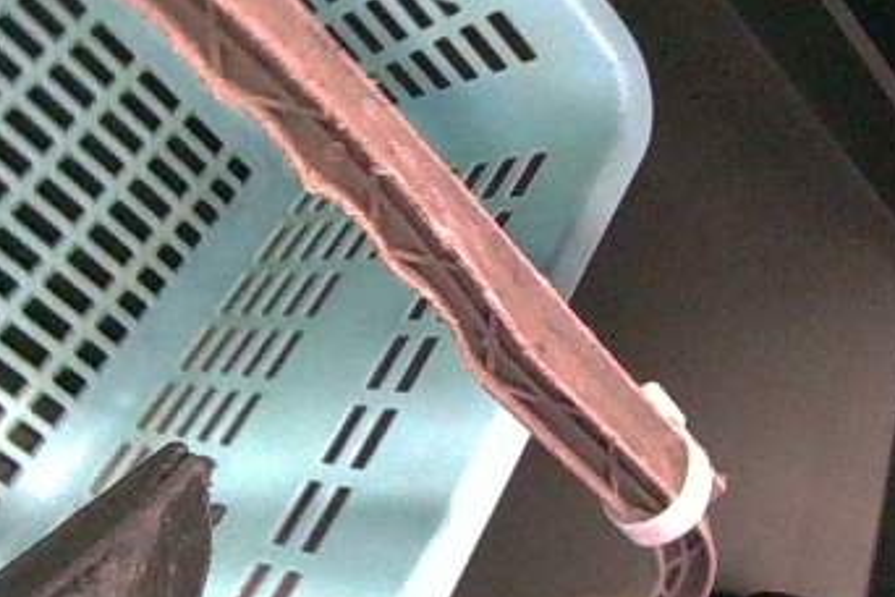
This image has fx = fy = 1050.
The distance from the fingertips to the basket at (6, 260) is 369 millimetres.
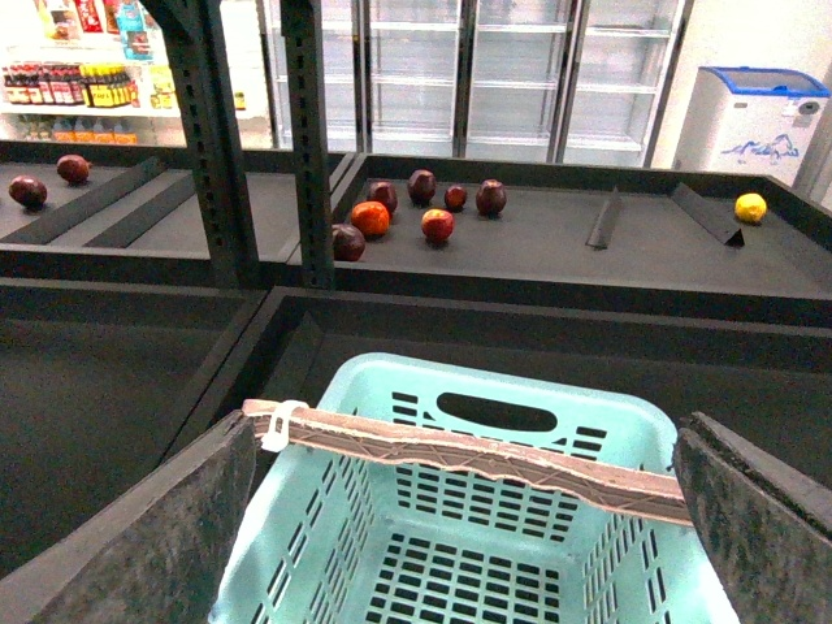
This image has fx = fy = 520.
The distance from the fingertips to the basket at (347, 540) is 418 millimetres.
